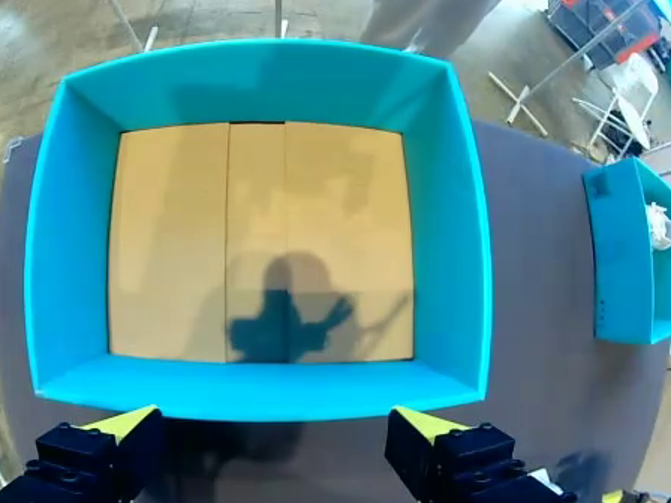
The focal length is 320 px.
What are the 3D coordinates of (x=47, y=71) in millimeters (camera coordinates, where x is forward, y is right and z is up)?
(989, -1496, 1119)

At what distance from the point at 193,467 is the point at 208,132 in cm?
40.9

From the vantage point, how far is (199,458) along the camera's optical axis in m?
0.290

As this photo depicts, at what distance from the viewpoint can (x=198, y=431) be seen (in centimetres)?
29.5

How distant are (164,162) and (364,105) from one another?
0.239 m

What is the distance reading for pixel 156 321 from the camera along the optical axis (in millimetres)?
301

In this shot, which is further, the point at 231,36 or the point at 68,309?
the point at 231,36

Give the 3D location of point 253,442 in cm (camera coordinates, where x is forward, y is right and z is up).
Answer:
(30.6, -8.7, -21.8)

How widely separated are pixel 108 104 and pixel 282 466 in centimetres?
46.5

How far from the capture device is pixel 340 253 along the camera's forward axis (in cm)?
35.0

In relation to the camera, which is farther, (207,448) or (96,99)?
(207,448)

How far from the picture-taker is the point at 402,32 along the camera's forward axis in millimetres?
1121

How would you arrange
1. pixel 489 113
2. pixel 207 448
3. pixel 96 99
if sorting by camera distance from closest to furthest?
pixel 96 99 < pixel 207 448 < pixel 489 113

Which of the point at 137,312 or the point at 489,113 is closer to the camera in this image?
the point at 137,312

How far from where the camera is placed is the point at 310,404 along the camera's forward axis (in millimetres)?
204

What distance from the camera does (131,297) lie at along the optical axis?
0.298 meters

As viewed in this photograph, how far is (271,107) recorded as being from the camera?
325 millimetres

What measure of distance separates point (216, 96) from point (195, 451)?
40.5 centimetres

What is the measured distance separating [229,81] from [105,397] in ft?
0.994

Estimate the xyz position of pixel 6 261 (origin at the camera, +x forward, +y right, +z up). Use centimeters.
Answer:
(26.4, -45.5, 0.7)

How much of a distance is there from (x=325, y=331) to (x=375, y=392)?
114 millimetres

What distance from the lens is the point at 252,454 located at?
0.995 ft

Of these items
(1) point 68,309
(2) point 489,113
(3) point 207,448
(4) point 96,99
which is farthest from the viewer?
(2) point 489,113
